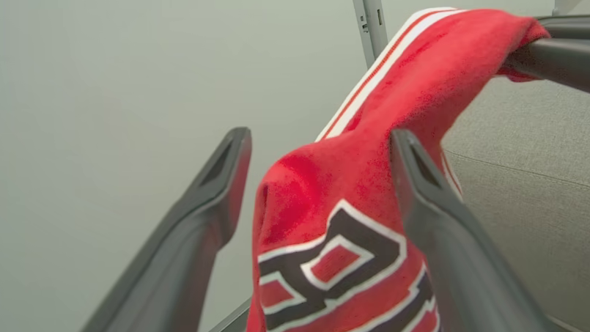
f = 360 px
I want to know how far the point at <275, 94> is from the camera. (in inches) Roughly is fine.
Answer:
Its depth is about 26 inches.
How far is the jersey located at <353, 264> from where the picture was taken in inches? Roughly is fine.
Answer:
Roughly 5 inches.
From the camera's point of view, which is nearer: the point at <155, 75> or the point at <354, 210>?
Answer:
The point at <354, 210> is closest.
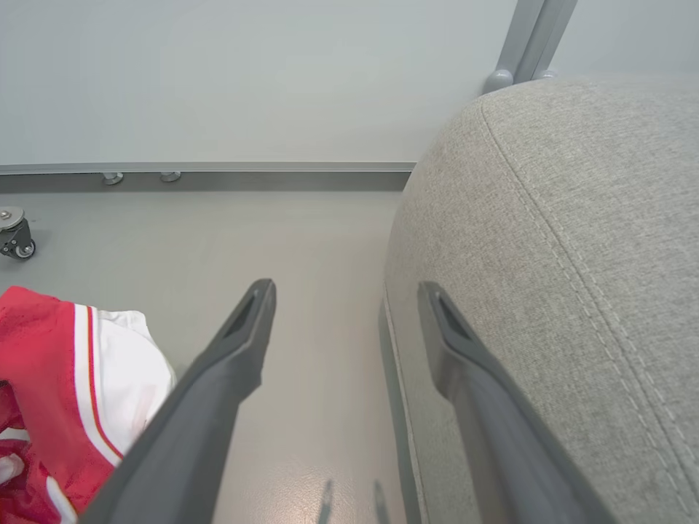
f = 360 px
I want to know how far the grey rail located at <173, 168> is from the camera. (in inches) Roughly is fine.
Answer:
Its depth is about 24 inches.
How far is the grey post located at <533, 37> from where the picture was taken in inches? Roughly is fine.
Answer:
Roughly 19 inches.
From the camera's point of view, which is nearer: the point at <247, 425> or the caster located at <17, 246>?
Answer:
The point at <247, 425> is closest.
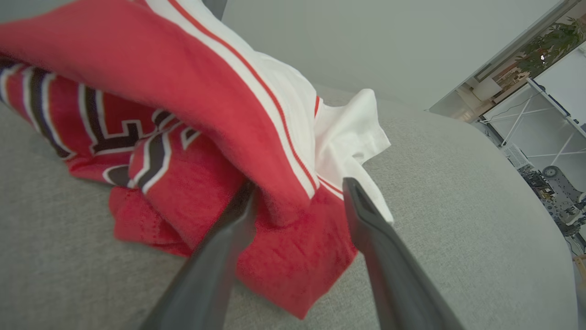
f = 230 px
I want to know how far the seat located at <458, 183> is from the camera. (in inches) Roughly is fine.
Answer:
Its depth is about 12 inches.
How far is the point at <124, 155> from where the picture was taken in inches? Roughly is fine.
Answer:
Roughly 4 inches.
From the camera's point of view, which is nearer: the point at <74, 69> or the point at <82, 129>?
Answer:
The point at <74, 69> is closest.
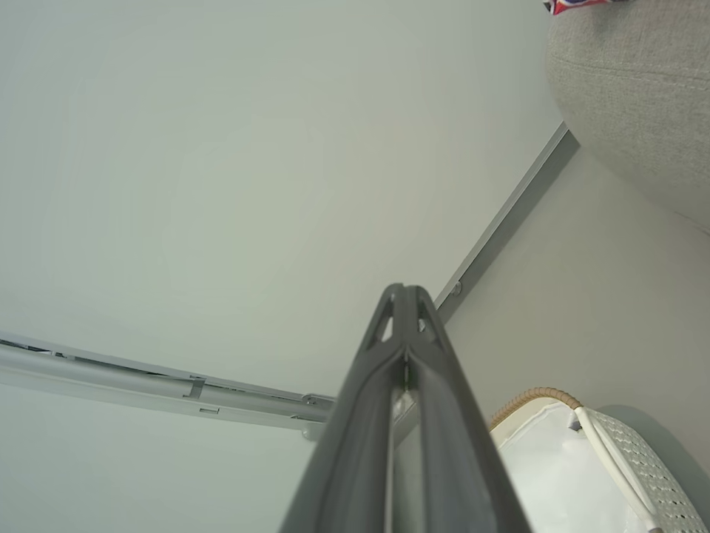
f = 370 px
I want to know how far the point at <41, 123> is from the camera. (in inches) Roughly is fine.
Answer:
Its depth is about 22 inches.
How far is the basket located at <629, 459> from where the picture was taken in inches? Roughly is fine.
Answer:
Roughly 12 inches.
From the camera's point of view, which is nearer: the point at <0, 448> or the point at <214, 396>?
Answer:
The point at <0, 448> is closest.
